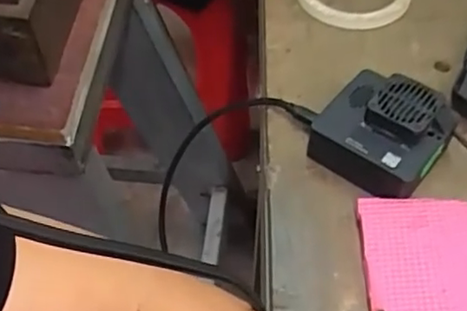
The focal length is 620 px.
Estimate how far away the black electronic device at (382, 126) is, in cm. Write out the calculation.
Endpoints: (330, 102), (434, 165)
Physical size ≈ 8.3 cm
Apparent size = √((434 - 330)² + (165 - 102)²) = 122 px
Depth = focal length · physical size / apparent size = 620 · 8.3 / 122 = 42.2 cm
